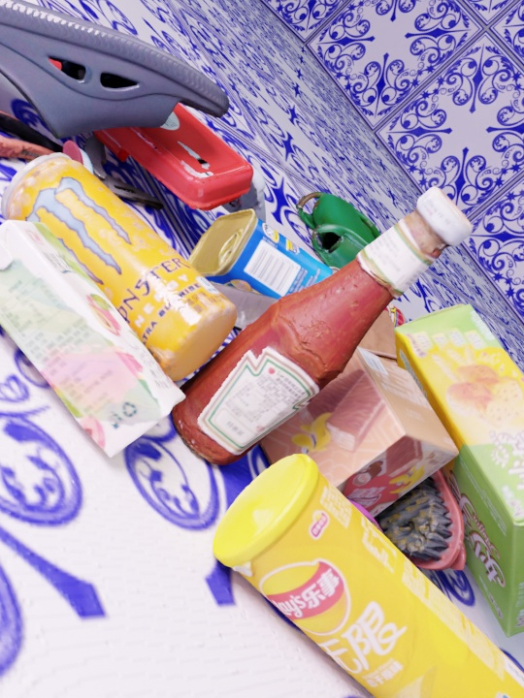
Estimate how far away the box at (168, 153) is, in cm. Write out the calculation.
Edge pixels: (127, 128), (264, 217)
Physical span ≈ 14.1 cm
Apparent span = √((264 - 127)² + (217 - 128)²) = 163 px
Focal length ≈ 890 px
Depth = focal length · physical span / apparent span = 890 · 14.1 / 163 = 77.0 cm
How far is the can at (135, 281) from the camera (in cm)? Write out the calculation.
Edge pixels: (25, 166), (215, 352)
Physical span ≈ 15.5 cm
Apparent span = √((215 - 25)² + (352 - 166)²) = 266 px
Depth = focal length · physical span / apparent span = 890 · 15.5 / 266 = 51.9 cm
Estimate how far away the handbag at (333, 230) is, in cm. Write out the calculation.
Edge pixels: (301, 197), (356, 256)
Physical span ≈ 10.6 cm
Apparent span = √((356 - 301)² + (256 - 197)²) = 81 px
Depth = focal length · physical span / apparent span = 890 · 10.6 / 81 = 116.5 cm
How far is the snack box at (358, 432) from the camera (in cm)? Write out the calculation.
Edge pixels: (271, 462), (380, 357)
Physical span ≈ 10.5 cm
Apparent span = √((380 - 271)² + (462 - 357)²) = 151 px
Depth = focal length · physical span / apparent span = 890 · 10.5 / 151 = 61.9 cm
